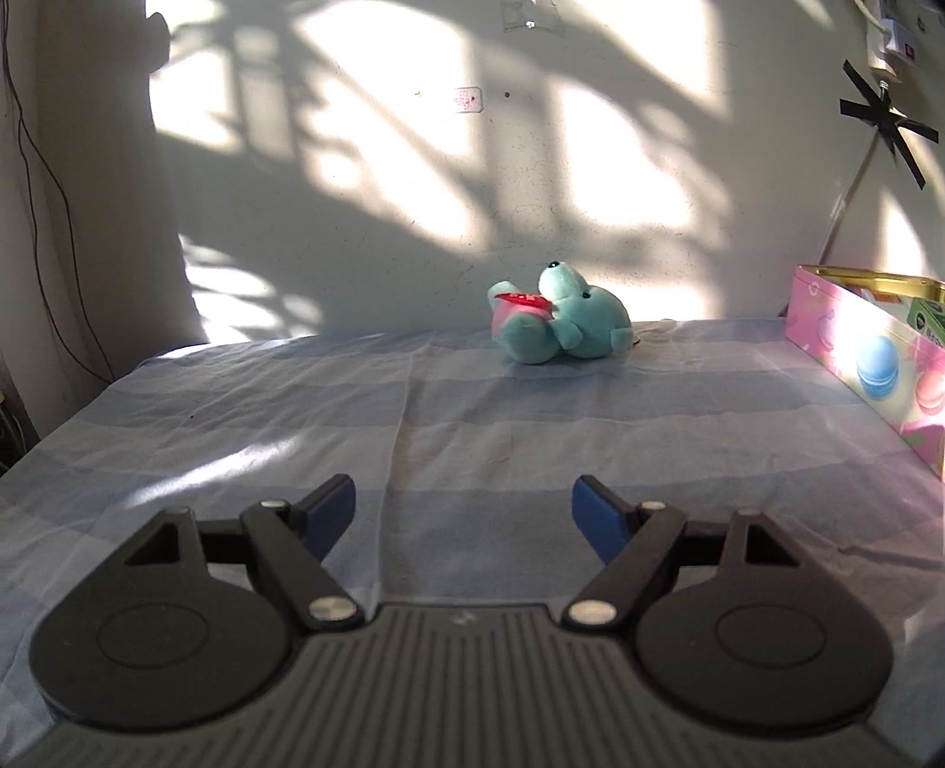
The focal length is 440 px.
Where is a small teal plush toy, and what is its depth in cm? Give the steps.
Pixel: (572, 315)
Edges: (492, 317), (622, 304)
Size in pixels = sqrt((622 - 492)**2 + (317 - 304)**2) = 131 px
Real size ~ 10.0 cm
Distance from the camera = focal length * real size / size in pixels = 440 * 10.0 / 131 = 33.6 cm
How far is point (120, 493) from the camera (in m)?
0.223
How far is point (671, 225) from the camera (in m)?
0.370
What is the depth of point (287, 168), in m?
0.368
